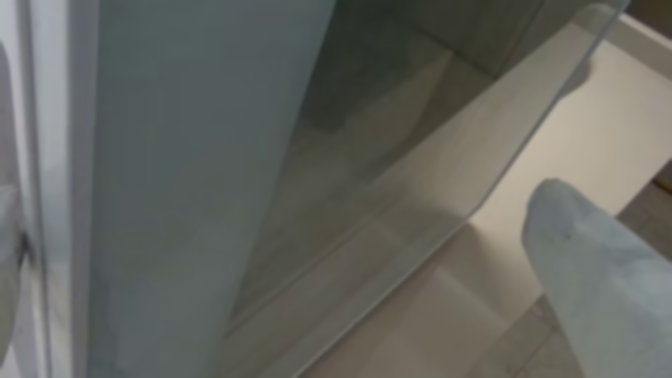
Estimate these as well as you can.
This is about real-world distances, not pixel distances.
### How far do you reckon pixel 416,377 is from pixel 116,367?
300 millimetres

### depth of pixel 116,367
182 millimetres

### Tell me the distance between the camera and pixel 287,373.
381 millimetres

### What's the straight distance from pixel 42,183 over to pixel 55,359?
62 millimetres

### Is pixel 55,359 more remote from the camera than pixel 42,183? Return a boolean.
true

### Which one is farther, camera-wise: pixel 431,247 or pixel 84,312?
pixel 431,247

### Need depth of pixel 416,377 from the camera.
450 millimetres

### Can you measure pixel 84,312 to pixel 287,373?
244 millimetres

